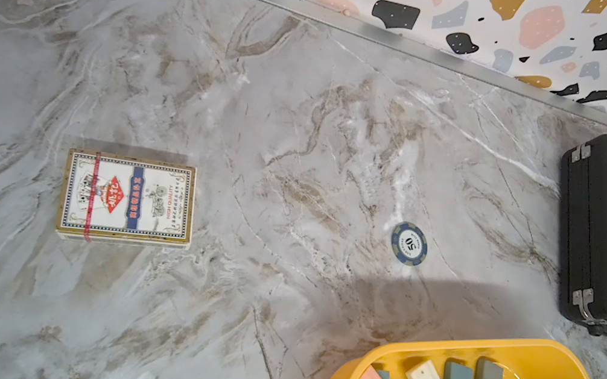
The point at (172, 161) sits 0.34m from the camera.
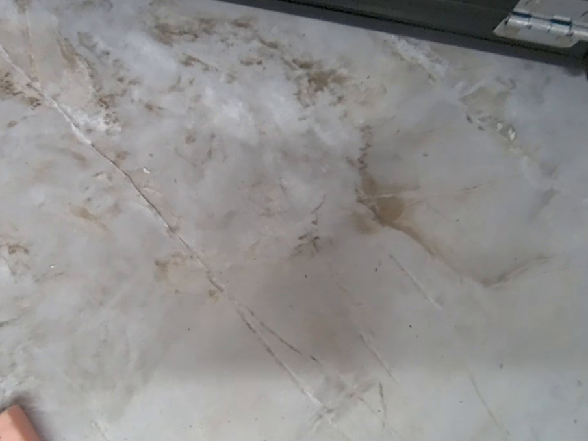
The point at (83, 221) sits 0.18m from the camera.
